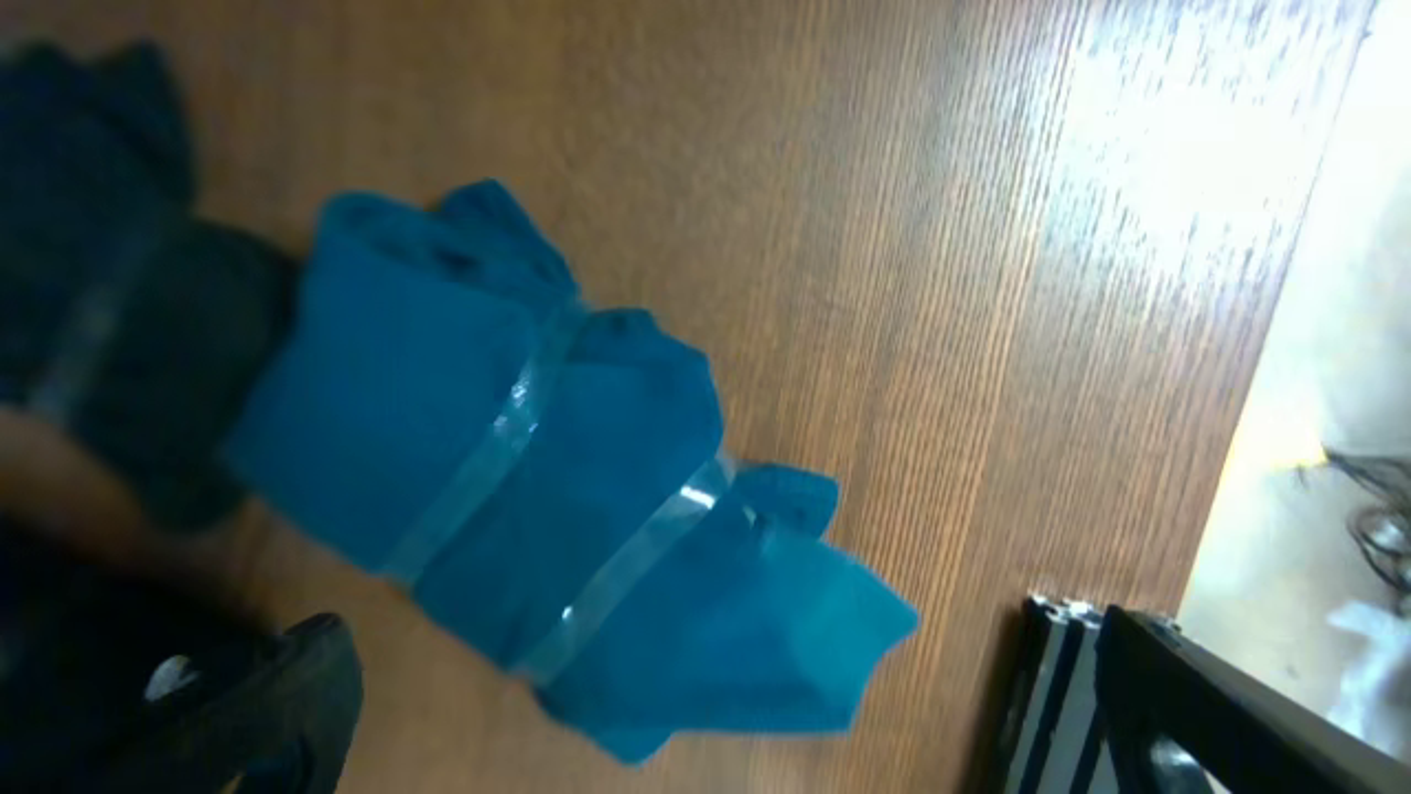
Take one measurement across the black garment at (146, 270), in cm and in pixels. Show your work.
Real size ≈ 18.0 cm
Edge pixels: (146, 47), (146, 508)
Size in the image = 508 - 47 = 461 px
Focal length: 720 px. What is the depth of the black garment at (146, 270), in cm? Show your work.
Depth = focal length · real size / size in the image = 720 · 18.0 / 461 = 28.1 cm
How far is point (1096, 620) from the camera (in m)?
0.288
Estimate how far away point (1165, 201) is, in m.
0.259
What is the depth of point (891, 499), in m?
0.284
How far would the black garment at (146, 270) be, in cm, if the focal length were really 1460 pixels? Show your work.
Depth = focal length · real size / size in the image = 1460 · 18.0 / 461 = 57.0 cm
